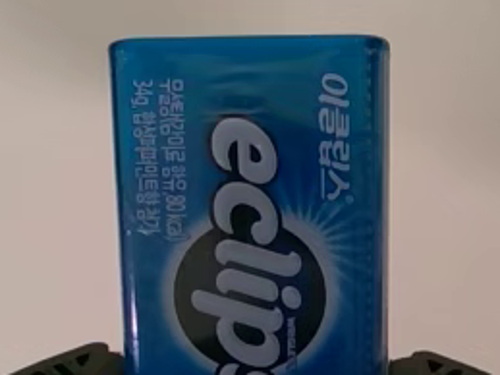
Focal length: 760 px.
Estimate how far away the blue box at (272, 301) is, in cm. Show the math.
Actual size ≈ 3.8 cm
Opposite edges: (124, 301), (385, 301)
Size in the image = 385 - 124 = 261 px
Distance from the camera = focal length · actual size / size in the image = 760 · 3.8 / 261 = 11.1 cm
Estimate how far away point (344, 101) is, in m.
0.103
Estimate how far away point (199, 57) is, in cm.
10.2
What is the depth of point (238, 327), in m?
0.108
